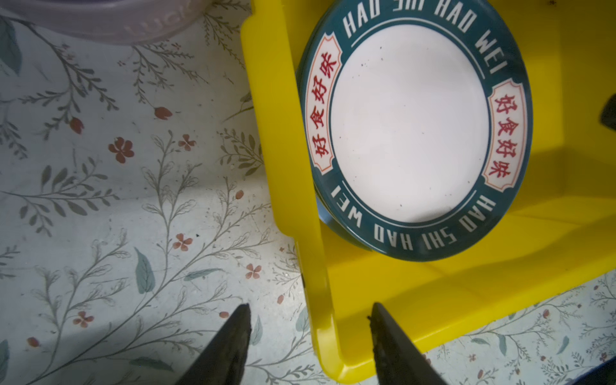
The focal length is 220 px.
Of the two, point (x=341, y=339) and point (x=273, y=252), the one nearest the camera is point (x=341, y=339).
Point (x=395, y=297) and point (x=337, y=200) are 2.9 inches apart.
The distance of point (x=341, y=339) from point (x=273, y=252) is about 3.7 inches.
Seen from the camera, of point (x=233, y=155) and point (x=337, y=200) the further one is point (x=233, y=155).
Between point (x=395, y=297) and point (x=252, y=198), the one more in the foreground is point (x=395, y=297).
Point (x=233, y=155) and point (x=252, y=198) are 1.5 inches apart.
